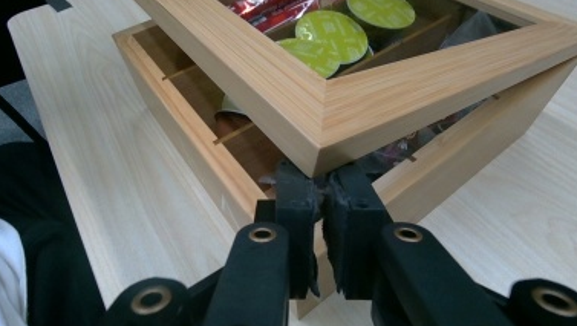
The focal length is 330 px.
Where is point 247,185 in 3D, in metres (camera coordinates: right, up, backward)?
(-0.019, -0.011, -0.154)

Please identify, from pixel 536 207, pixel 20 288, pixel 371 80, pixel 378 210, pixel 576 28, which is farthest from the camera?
pixel 20 288

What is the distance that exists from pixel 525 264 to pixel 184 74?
244 millimetres

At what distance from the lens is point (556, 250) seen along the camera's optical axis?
206mm

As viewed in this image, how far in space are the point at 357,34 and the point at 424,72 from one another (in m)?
0.13

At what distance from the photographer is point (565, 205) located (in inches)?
8.82

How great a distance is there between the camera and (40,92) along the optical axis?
32.6 centimetres

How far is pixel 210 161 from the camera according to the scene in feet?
0.54

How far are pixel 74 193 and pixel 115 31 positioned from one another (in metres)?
0.24

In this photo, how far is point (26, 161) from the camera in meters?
0.33

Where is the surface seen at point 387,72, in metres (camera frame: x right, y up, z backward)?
(0.035, 0.031, -0.115)

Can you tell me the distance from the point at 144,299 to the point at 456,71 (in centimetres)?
13.1

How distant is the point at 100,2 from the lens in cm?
44.1

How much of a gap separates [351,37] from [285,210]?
19.6 cm

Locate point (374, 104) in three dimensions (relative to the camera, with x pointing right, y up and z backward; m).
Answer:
(0.025, 0.017, -0.095)

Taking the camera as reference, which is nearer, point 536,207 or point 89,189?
point 536,207

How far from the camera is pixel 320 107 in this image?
91 mm

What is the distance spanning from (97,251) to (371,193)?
20.8 centimetres

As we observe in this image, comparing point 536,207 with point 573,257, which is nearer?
point 573,257

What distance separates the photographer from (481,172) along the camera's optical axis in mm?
243

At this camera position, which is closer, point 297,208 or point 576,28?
point 297,208

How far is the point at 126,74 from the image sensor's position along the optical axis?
13.33 inches

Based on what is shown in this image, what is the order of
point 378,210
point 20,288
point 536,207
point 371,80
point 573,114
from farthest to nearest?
point 573,114 > point 20,288 > point 536,207 > point 371,80 > point 378,210
